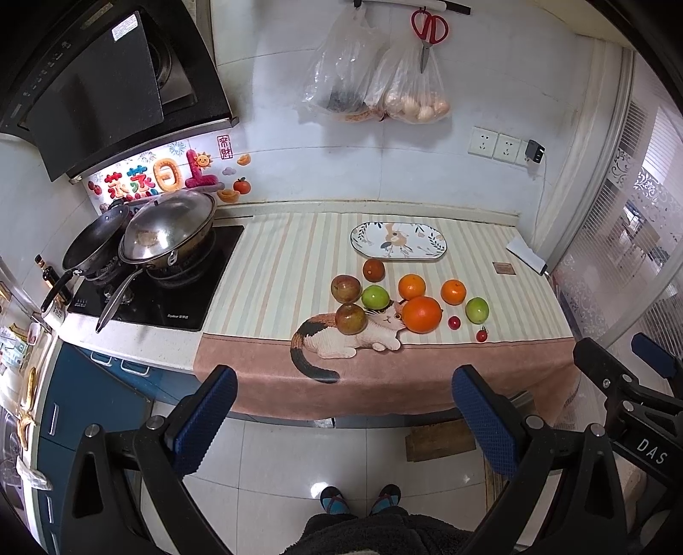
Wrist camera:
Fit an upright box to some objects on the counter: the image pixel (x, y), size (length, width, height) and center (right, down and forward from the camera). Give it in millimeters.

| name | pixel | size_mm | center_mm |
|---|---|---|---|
| large orange fruit | [420, 314] | [81, 59, 62] | [172, 85, 539] |
| brown round fruit | [351, 319] | [60, 47, 54] | [22, 93, 538] |
| green fruit | [477, 311] | [52, 51, 47] | [312, 81, 551] |

